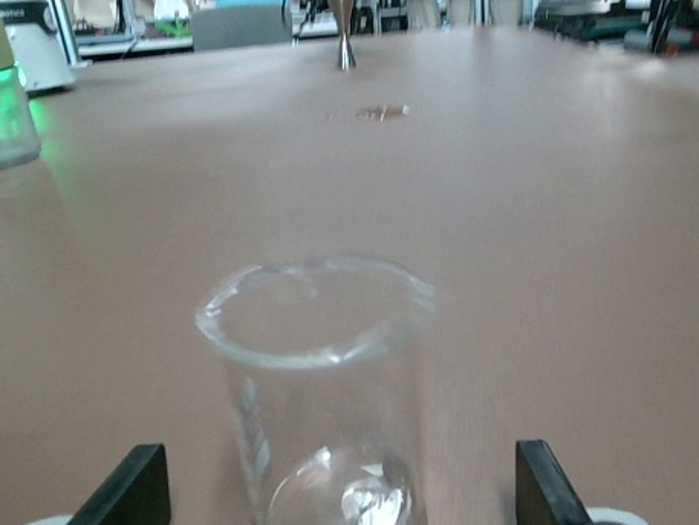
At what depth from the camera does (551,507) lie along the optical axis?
0.12 m

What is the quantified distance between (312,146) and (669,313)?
0.36 metres

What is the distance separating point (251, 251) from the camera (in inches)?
12.46

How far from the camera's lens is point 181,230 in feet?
1.17

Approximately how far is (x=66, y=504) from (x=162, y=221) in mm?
228

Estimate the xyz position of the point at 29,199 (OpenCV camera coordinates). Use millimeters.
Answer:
(-238, -47, 451)

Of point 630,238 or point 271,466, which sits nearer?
point 271,466

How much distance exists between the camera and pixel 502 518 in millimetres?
147

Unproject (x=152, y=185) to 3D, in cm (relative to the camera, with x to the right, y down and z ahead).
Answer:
(-14.8, -5.8, 45.0)

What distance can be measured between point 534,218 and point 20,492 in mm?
257

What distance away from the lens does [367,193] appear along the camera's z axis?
1.265 feet

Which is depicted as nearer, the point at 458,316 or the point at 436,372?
the point at 436,372

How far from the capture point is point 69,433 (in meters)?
0.20

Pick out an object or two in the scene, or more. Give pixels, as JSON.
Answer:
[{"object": "clear glass beaker", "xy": [320, 406]}]

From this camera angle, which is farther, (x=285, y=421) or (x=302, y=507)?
(x=285, y=421)

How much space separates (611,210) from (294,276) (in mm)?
176

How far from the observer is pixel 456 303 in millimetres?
244

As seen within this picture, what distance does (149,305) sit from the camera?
27.3cm
